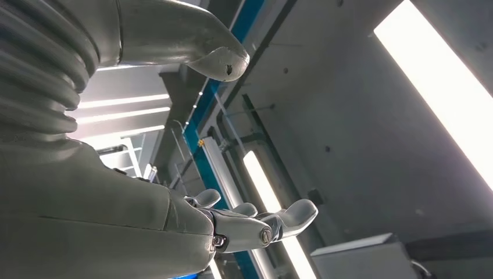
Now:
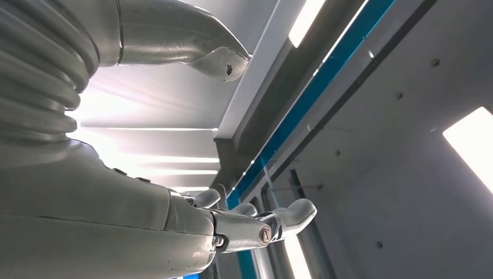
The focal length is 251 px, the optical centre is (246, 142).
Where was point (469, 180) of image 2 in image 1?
[398, 78]
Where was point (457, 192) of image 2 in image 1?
[388, 91]
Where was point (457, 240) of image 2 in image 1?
[387, 132]
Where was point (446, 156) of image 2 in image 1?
[381, 58]
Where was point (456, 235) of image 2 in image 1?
[386, 128]
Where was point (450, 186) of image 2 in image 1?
[383, 87]
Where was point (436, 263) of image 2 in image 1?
[371, 154]
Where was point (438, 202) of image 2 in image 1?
[373, 103]
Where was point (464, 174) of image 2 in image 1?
[394, 73]
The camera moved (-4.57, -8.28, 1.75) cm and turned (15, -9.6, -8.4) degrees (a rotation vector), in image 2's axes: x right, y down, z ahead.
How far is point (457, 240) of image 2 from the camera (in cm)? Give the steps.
Match in image 1: (387, 132)
Lens distortion: small
Without the rotation = (387, 132) rotated by (-15, 9.6, 8.4) degrees = (451, 229)
Shift in y = 229 - 240 = -11 px
Pixels from centre = 229 - 142 = 87 px
Depth = (focal length * move down - pixels from centre * move ahead) / shift = (251 * (-8.28) - 87 * 1.75) / (-11) = (-2078.28 - 152.25) / (-11) = -2230.53 / (-11) = 202.8 cm
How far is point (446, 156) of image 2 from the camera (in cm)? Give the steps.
Match in image 1: (381, 58)
Lens distortion: small
Without the rotation = (381, 58) rotated by (-15, 9.6, 8.4) degrees = (441, 146)
Shift in y = 146 - 156 = -10 px
Pixels from centre = 146 - 142 = 4 px
Depth = (focal length * move down - pixels from centre * move ahead) / shift = (251 * (-8.28) - 4 * 1.75) / (-10) = (-2078.28 - 7) / (-10) = -2085.28 / (-10) = 208.5 cm
